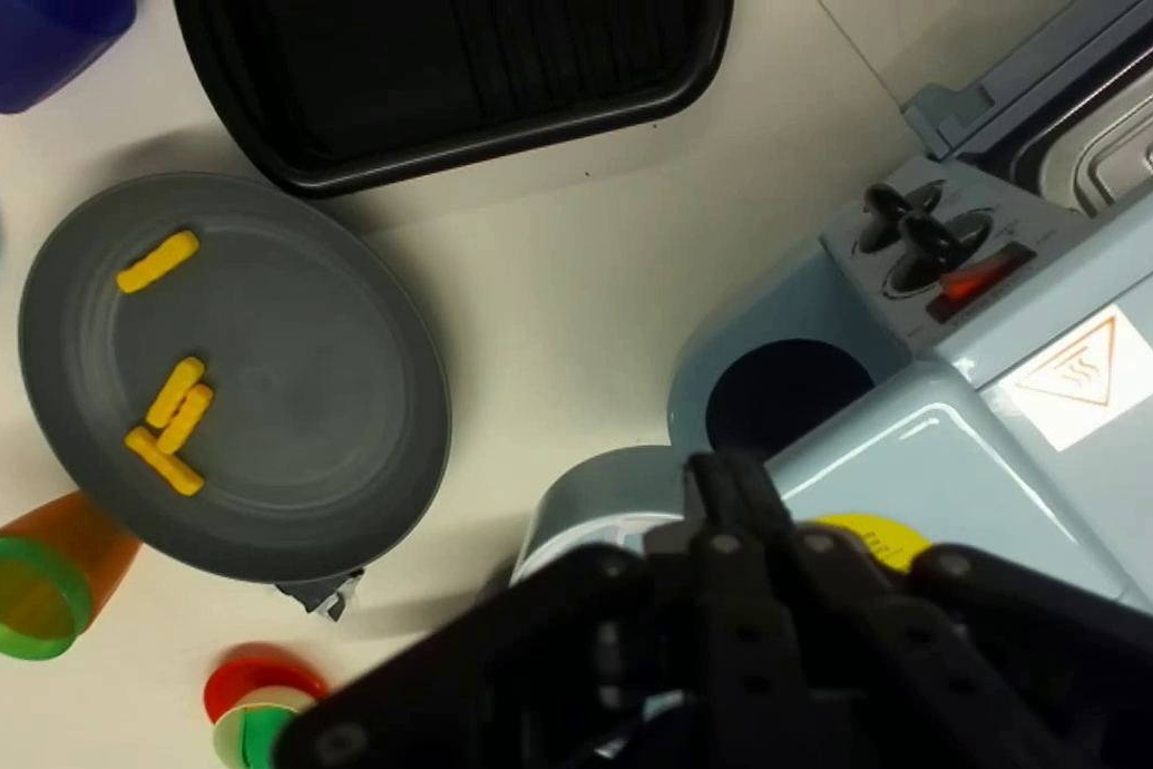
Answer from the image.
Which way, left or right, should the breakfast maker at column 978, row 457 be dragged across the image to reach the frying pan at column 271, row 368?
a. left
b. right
a
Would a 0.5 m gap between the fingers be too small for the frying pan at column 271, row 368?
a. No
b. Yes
a
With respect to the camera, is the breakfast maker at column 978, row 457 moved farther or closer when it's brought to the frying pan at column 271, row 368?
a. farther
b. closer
a
